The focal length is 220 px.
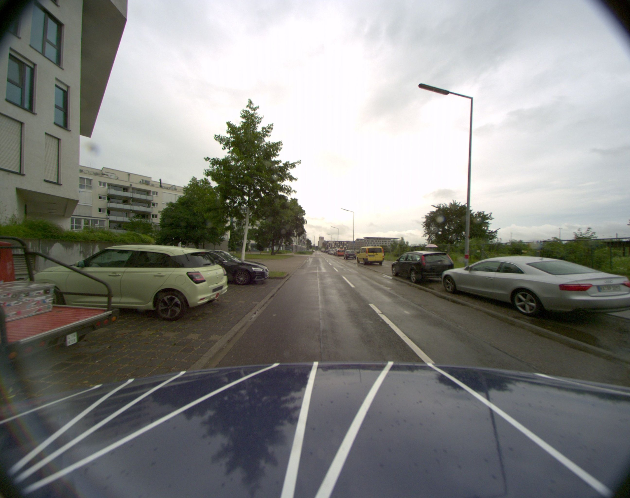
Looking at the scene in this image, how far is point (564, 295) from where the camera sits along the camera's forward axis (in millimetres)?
4642

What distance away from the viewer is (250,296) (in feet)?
25.0

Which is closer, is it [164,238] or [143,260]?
[143,260]

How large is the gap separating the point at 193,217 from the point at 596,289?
43844 mm

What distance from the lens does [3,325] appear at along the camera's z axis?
288 cm

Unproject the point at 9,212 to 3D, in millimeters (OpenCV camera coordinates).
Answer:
(-12974, -1645, 9364)

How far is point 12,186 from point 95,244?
389 centimetres

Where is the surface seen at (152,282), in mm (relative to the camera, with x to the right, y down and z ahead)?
(-3235, 620, 4380)

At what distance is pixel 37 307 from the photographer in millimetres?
2995

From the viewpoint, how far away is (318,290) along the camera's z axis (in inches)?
344

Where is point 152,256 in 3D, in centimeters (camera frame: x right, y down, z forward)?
(-343, 11, 464)

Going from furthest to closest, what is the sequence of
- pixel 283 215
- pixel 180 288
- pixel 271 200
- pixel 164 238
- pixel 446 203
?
pixel 446 203, pixel 164 238, pixel 271 200, pixel 283 215, pixel 180 288

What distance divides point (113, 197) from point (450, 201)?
237 ft

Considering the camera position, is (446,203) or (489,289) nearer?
(489,289)

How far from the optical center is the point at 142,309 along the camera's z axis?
171 inches

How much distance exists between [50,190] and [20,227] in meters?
3.95

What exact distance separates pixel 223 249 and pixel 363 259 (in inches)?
1870

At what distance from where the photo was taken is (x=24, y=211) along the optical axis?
12170 millimetres

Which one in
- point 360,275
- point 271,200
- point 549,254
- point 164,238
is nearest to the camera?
point 271,200

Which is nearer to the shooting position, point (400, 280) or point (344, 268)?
point (400, 280)

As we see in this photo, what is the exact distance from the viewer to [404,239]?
49155 mm

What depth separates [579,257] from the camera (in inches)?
622

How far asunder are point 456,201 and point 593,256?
31.8 meters
